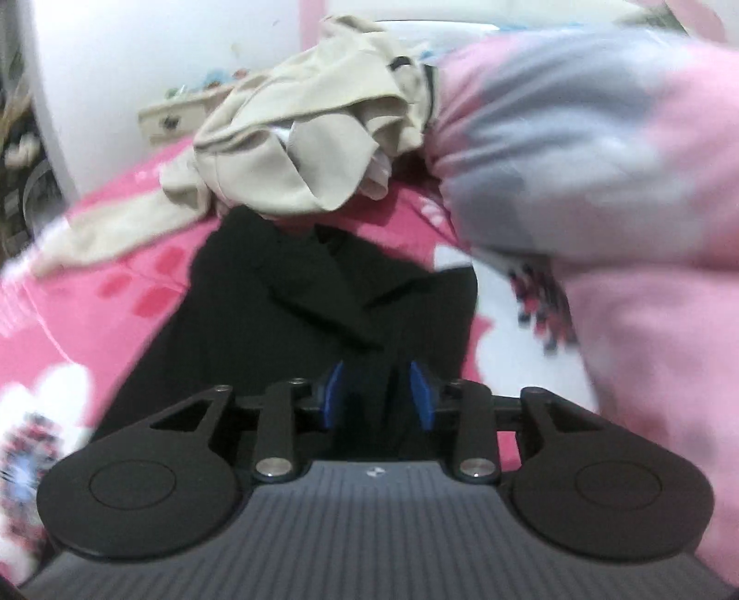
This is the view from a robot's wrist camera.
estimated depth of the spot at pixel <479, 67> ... 220 mm
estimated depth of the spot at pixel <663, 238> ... 117 mm
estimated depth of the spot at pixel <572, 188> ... 151 mm
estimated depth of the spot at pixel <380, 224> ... 327 mm
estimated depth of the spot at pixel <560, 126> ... 152 mm
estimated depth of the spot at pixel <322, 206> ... 293 mm
